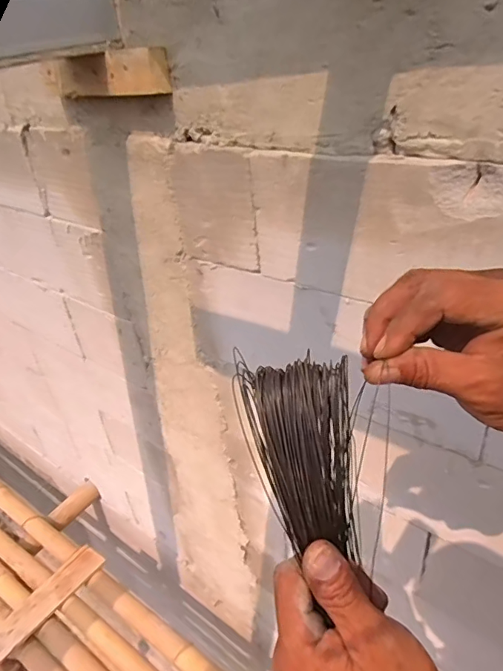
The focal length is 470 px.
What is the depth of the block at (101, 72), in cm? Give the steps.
Opposite edges: (47, 76), (169, 71)
Physical span: about 17.7 cm
Span in pixels = sqrt((169 - 47)^2 + (76 - 71)^2) = 122 px
Depth = focal length * physical span / span in pixels = 470 * 17.7 / 122 = 68.2 cm
